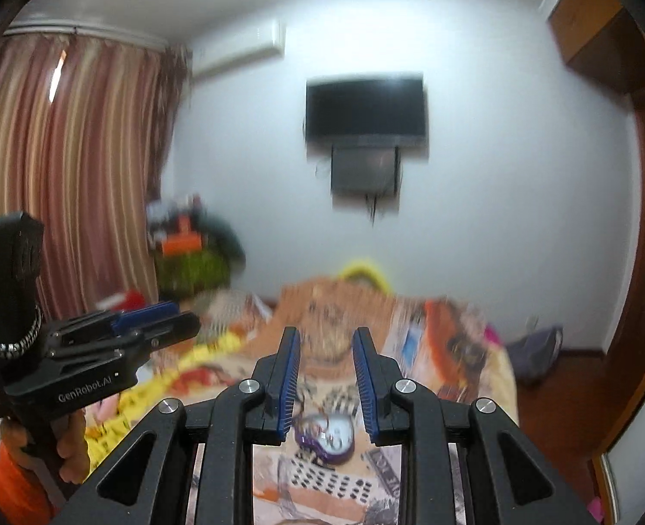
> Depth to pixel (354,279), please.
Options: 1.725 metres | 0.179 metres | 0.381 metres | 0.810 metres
1.725 metres
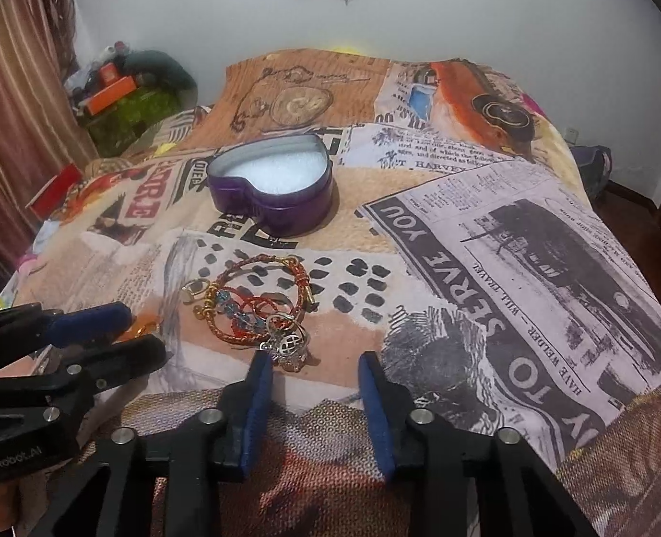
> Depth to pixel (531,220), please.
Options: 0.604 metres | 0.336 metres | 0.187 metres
0.187 metres
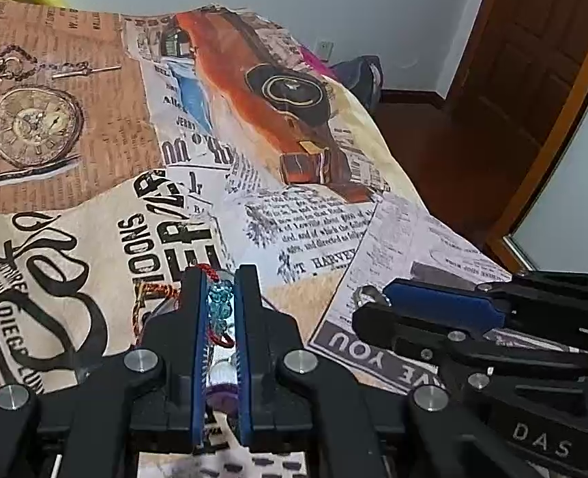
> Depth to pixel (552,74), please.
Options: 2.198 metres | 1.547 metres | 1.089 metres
1.547 metres
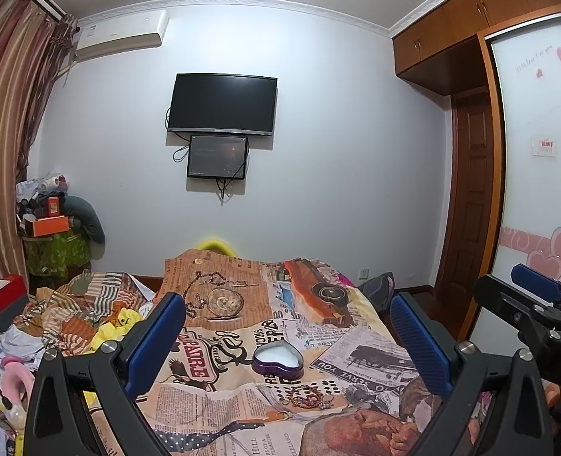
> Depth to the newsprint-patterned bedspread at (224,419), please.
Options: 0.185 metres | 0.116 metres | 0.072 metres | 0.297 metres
0.297 metres
